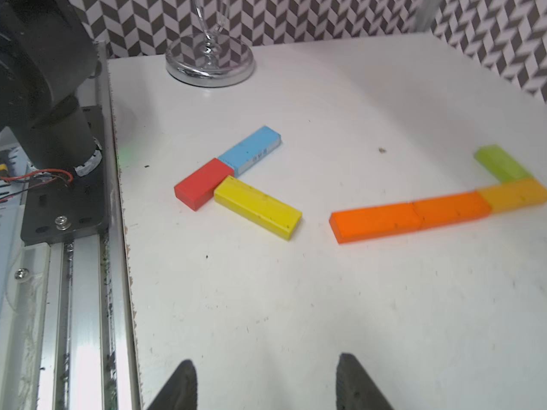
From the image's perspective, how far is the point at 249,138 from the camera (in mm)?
358

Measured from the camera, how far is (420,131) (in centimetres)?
44.5

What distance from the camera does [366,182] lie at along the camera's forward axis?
35.4 cm

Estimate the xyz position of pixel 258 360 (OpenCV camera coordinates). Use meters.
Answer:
(-0.012, 0.105, 0.208)

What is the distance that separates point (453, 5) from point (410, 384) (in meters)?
0.734

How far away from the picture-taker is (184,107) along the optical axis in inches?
15.67

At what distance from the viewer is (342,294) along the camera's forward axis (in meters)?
0.255

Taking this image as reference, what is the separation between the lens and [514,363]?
0.802 ft

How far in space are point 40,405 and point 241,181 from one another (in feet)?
0.748

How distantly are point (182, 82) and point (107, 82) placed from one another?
0.368 feet

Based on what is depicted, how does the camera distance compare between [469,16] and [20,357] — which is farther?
[469,16]

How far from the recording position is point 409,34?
0.742 metres

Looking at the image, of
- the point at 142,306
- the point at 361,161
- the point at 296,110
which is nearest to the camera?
the point at 142,306

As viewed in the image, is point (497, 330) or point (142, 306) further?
point (497, 330)

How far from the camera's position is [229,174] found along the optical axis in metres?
0.311

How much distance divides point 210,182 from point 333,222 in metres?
0.130

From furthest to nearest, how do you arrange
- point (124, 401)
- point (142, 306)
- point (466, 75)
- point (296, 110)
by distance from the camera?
1. point (466, 75)
2. point (296, 110)
3. point (142, 306)
4. point (124, 401)

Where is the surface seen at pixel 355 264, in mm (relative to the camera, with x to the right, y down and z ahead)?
(74, 52, 278)

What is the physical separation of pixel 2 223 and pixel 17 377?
134 mm

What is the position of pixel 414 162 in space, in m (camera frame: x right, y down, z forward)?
(0.179, -0.051, 0.396)

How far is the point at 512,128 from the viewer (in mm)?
487

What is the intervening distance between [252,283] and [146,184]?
5.99 inches

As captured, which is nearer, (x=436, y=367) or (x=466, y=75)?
(x=436, y=367)
